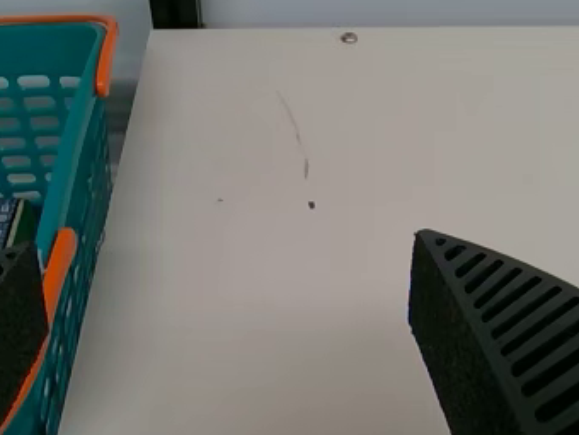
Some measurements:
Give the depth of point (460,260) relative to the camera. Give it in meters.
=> 0.119 meters.
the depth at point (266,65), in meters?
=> The depth is 0.541 meters.
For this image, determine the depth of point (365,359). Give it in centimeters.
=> The camera is 34.2 centimeters from point (365,359).
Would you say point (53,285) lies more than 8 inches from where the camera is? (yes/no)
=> Yes.
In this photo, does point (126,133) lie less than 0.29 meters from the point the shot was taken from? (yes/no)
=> No.
